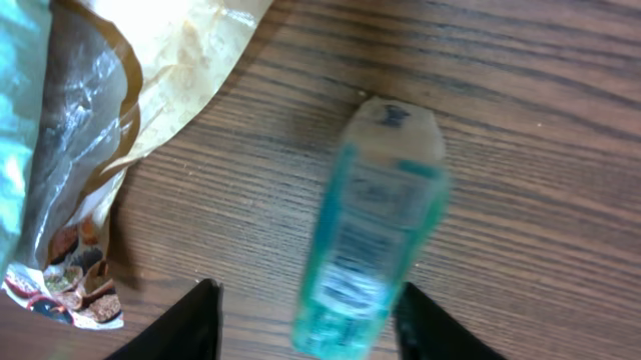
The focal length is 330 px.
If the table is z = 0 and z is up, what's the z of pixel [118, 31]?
2.6 centimeters

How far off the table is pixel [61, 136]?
3.5 centimeters

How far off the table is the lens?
11.7 centimeters

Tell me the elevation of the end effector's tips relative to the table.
4.8 centimeters

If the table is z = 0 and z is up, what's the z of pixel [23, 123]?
4.4 centimeters

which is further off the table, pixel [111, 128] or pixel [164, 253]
pixel [111, 128]

